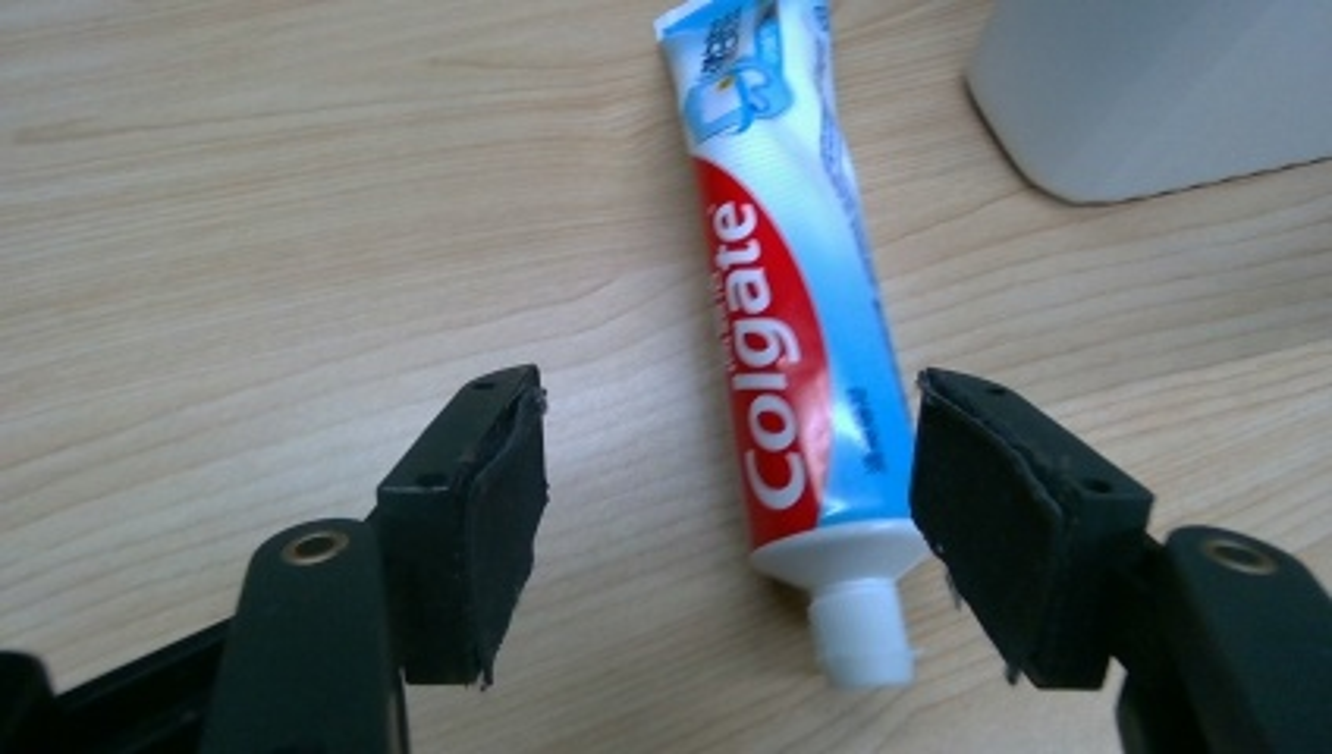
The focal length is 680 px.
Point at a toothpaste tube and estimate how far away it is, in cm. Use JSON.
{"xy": [821, 416], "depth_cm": 13.1}
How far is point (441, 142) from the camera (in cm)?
20.1
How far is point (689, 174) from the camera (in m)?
0.20
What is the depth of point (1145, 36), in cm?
15.4
